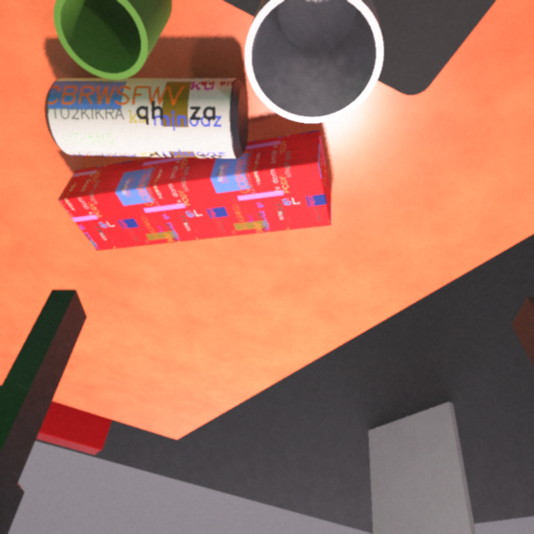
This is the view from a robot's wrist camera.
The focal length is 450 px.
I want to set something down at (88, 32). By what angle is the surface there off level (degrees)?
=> around 89°
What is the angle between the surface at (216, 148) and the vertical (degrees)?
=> around 75°
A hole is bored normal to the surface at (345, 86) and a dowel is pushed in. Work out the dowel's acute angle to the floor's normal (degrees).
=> around 87°
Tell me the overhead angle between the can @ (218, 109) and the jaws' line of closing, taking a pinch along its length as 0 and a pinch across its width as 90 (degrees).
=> around 3°
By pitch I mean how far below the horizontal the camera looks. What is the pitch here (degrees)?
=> around 40°
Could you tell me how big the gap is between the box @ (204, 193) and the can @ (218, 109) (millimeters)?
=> around 9 mm
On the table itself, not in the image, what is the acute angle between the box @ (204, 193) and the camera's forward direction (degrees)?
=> around 71°
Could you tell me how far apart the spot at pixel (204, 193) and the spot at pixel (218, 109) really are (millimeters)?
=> around 77 mm
